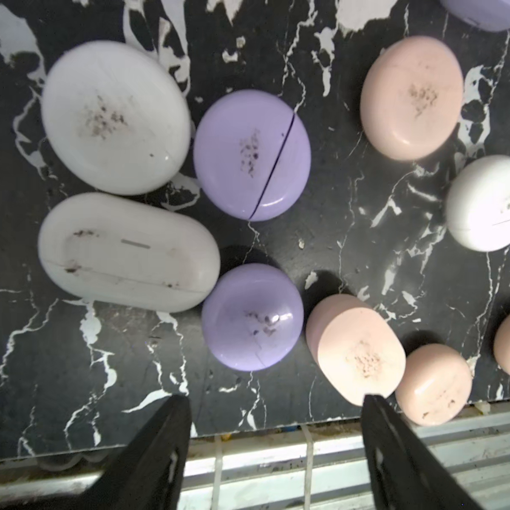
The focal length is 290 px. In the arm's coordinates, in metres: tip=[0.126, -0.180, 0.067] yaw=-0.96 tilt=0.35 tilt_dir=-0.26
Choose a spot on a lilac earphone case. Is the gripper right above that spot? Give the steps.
Lilac earphone case: at (253, 315)
Where the gripper would land: (255, 343)
Gap right in the picture ≈ -0.001 m
Gap up in the picture ≈ 0.014 m
Picture right, in the arm's axes = (cos(yaw), sin(yaw)) = (cos(-0.96), sin(-0.96)) = (0.574, -0.819)
Picture up, in the arm's axes = (-sin(yaw), cos(yaw)) = (0.819, 0.574)
Move = gap right × picture right + gap up × picture up = -0.001 × (0.574, -0.819) + 0.014 × (0.819, 0.574) = (0.011, 0.009) m
Target = tip + move = (0.126, -0.180) + (0.011, 0.009) = (0.137, -0.171) m
Length of the move = √(0.011² + 0.009²) = 0.014 m
Lined up (within 0.02 m)? 0.014 < 0.02, so yes
